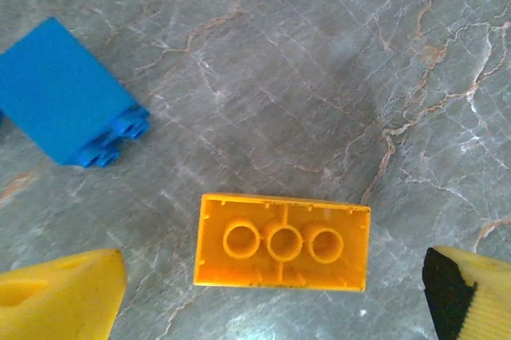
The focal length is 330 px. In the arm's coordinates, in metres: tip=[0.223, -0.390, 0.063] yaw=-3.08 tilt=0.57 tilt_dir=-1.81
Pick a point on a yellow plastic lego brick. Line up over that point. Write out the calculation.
Yellow plastic lego brick: at (258, 242)
Spot straight below the gripper: (255, 244)
Error right in the picture ≈ 0.001 m
Error up in the picture ≈ 0.001 m
Picture right, in the arm's axes = (cos(yaw), sin(yaw)) = (cos(-3.08), sin(-3.08)) = (-0.998, -0.062)
Picture up, in the arm's axes = (-sin(yaw), cos(yaw)) = (0.062, -0.998)
Move = error right · picture right + error up · picture up = 0.001 · (-0.998, -0.062) + 0.001 · (0.062, -0.998) = (-0.001, -0.001) m
Goal = tip + move = (0.223, -0.390) + (-0.001, -0.001) = (0.222, -0.391) m
Distance to move = √((-0.001)² + (-0.001)²) = 0.001 m
Lined up already (within 0.02 m)? 0.001 < 0.02, so yes
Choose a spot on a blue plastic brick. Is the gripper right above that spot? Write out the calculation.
Blue plastic brick: at (68, 103)
Spot straight below the gripper: (255, 244)
Error right in the picture ≈ -0.061 m
Error up in the picture ≈ 0.049 m
Picture right, in the arm's axes = (cos(yaw), sin(yaw)) = (cos(-3.08), sin(-3.08)) = (-0.998, -0.062)
Picture up, in the arm's axes = (-sin(yaw), cos(yaw)) = (0.062, -0.998)
Move = error right · picture right + error up · picture up = -0.061 · (-0.998, -0.062) + 0.049 · (0.062, -0.998) = (0.064, -0.045) m
Goal = tip + move = (0.223, -0.390) + (0.064, -0.045) = (0.287, -0.435) m
Distance to move = √(0.064² + (-0.045)²) = 0.078 m
Lined up (within 0.02 m)? 0.078 ≥ 0.02, so no
